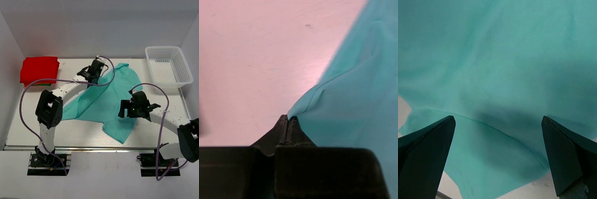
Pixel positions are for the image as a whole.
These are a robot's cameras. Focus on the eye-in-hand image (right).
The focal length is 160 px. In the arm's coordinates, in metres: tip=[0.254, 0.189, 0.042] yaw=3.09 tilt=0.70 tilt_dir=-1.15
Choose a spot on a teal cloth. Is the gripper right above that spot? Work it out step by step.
Teal cloth: pixel (505, 62)
Where the gripper would land: (508, 110)
Gap right in the picture ~ -0.004 m
Gap up in the picture ~ 0.051 m
Picture right, in the arm's axes = (cos(yaw), sin(yaw)) = (cos(3.09), sin(3.09)) = (-0.999, 0.052)
Picture up, in the arm's axes = (-sin(yaw), cos(yaw)) = (-0.052, -0.999)
Move = gap right * picture right + gap up * picture up = -0.004 * (-0.999, 0.052) + 0.051 * (-0.052, -0.999) = (0.001, -0.051) m
Target = tip + move = (0.254, 0.189) + (0.001, -0.051) = (0.255, 0.138) m
Distance to move = sqrt(0.001**2 + (-0.051)**2) = 0.051 m
Lined up (within 0.02 m)? 0.051 >= 0.02, so no
